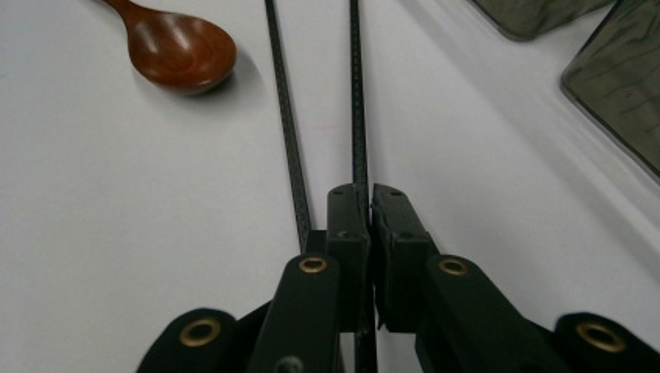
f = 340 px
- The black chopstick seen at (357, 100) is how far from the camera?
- roughly 15 centimeters
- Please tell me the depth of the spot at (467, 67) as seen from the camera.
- roughly 15 centimeters
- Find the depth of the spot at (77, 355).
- roughly 11 centimeters
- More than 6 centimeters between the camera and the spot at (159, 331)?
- yes
